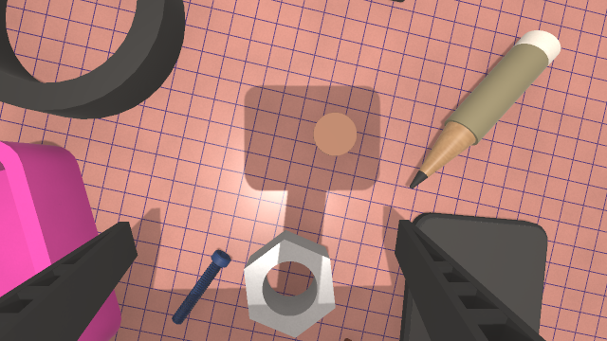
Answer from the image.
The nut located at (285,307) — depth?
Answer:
14.1 cm.
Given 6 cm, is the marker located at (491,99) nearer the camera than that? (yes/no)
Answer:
No.
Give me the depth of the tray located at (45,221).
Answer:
12.2 cm.
